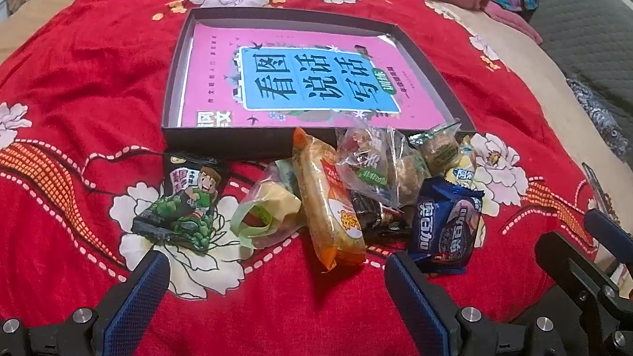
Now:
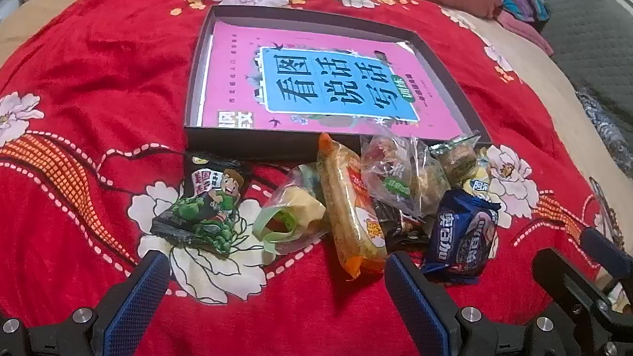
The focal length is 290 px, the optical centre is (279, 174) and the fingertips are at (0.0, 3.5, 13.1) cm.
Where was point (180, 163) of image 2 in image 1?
[160, 164]
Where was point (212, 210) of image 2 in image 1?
[189, 207]
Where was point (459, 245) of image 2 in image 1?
[441, 235]
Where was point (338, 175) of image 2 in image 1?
[311, 168]
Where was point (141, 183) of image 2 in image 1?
[122, 185]
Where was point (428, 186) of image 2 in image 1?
[406, 175]
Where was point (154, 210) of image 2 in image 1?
[135, 210]
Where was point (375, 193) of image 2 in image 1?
[351, 185]
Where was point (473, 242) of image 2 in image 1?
[456, 231]
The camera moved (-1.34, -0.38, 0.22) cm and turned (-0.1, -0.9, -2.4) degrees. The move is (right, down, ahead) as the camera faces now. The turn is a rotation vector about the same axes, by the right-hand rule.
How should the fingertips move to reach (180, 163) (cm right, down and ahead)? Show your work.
Match in image 1: (160, 164)
Lens distortion: too large to triangulate
Depth by eye ≈ 20.4 cm
Right of the camera ≈ -7.3 cm
Down from the camera ≈ -0.8 cm
From the fingertips = (right, down, depth) - fingertips = (-7.3, -0.8, 20.4) - (0.0, 3.5, 13.1) = (-7.3, -4.3, 7.3) cm
Between the fingers? no
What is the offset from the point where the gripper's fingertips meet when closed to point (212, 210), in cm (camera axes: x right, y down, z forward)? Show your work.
Match in image 1: (189, 207)
Lens distortion: too large to triangulate
Depth by eye ≈ 17.6 cm
Right of the camera = (x - centre x) * depth / focal length = (212 - 279) * 17.6 / 290 = -4.1 cm
Down from the camera = (y - centre y) * depth / focal length = (210 - 174) * 17.6 / 290 = 2.2 cm
From the fingertips = (right, down, depth) - fingertips = (-4.1, 2.2, 17.6) - (0.0, 3.5, 13.1) = (-4.1, -1.3, 4.5) cm
Between the fingers? no
